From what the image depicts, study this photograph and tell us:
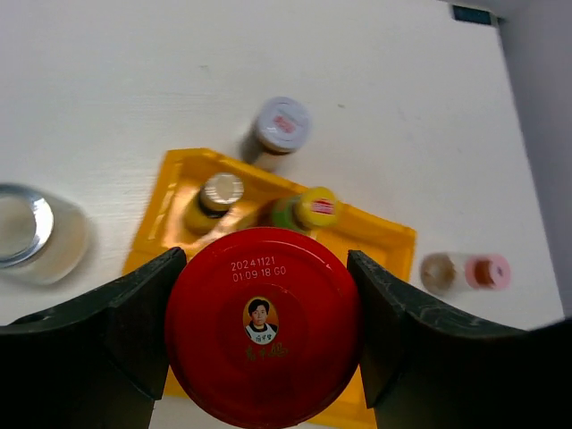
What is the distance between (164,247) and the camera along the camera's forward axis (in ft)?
1.348

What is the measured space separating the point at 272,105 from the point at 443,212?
0.349 metres

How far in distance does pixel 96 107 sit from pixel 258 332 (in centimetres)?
40.8

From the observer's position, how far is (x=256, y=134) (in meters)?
0.392

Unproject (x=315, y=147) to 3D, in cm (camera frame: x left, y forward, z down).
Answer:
(-5.2, 50.6, -10.2)

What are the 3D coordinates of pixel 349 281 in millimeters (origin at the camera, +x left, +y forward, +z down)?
(-22, 113, 20)

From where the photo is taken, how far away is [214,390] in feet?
0.341

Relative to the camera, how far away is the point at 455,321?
0.074 m

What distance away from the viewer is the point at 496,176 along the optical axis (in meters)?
0.622

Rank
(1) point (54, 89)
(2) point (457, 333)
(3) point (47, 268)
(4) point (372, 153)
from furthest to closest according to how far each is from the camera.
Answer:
(4) point (372, 153) → (1) point (54, 89) → (3) point (47, 268) → (2) point (457, 333)

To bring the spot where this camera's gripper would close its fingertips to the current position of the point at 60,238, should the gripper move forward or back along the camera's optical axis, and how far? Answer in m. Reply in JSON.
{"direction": "forward", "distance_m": 0.169}

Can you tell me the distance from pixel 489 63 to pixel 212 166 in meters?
0.605

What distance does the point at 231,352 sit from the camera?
0.345 ft

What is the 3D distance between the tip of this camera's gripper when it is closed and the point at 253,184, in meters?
0.255

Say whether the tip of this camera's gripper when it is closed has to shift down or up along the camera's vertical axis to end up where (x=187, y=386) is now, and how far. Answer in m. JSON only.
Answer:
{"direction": "down", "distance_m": 0.034}

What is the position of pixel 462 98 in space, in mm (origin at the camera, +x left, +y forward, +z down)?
(-330, 626, -214)

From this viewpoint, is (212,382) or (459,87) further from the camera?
(459,87)

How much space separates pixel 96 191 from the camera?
399 mm

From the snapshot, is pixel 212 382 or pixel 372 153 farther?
pixel 372 153

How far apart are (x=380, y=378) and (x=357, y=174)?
443 mm

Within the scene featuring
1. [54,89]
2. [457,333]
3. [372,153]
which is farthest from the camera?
[372,153]

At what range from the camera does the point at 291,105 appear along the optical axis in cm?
39.5

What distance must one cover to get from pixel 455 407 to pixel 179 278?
0.080 m

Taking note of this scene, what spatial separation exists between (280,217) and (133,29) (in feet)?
1.099

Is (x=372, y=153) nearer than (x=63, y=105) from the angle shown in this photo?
No

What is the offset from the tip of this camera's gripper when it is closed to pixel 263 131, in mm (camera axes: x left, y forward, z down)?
(12, 228, -109)

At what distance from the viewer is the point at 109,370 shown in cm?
8.2
